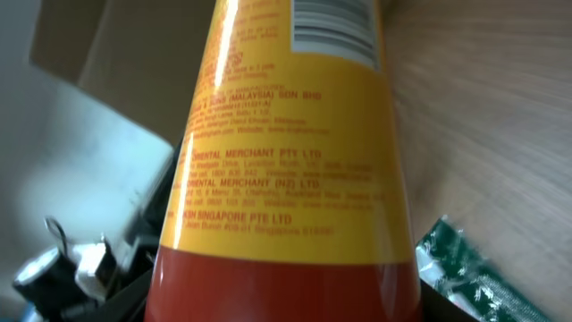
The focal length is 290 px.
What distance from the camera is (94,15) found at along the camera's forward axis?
78.4 cm

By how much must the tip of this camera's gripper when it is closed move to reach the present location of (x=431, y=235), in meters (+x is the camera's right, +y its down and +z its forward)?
(0.171, 0.052, 0.237)

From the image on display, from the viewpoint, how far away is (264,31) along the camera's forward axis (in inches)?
2.85

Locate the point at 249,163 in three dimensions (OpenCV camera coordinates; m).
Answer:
(-0.007, 0.001, 0.063)

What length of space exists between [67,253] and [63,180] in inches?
109.46

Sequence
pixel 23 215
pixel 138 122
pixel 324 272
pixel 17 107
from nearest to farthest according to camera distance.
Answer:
pixel 324 272, pixel 138 122, pixel 17 107, pixel 23 215

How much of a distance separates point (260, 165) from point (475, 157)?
353mm

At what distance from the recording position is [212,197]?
63 millimetres

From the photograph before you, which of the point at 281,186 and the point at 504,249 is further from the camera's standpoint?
the point at 504,249

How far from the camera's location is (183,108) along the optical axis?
3.007 feet

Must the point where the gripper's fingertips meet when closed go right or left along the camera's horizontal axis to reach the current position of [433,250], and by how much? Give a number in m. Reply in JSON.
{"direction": "right", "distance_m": 0.168}

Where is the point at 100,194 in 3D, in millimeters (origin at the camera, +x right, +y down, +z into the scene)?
(-1722, 324, 2713)

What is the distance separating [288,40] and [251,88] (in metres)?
0.015

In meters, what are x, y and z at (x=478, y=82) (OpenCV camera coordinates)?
(0.258, -0.102, 0.380)

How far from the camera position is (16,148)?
2457 millimetres

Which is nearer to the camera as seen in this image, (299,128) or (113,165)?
(299,128)

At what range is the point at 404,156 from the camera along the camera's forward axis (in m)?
0.429

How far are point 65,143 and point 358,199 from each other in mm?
3063

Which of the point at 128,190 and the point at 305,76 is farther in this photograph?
the point at 128,190

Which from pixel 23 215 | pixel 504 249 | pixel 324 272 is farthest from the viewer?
pixel 23 215

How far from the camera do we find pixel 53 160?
2.531m

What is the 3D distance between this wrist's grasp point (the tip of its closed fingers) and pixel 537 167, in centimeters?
30.4

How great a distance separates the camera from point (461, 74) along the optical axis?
41.2 centimetres

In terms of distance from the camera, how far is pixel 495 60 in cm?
37.5

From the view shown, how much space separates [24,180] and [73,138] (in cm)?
66.6

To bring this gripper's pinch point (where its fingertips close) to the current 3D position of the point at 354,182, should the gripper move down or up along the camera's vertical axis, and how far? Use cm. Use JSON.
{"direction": "up", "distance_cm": 3.0}
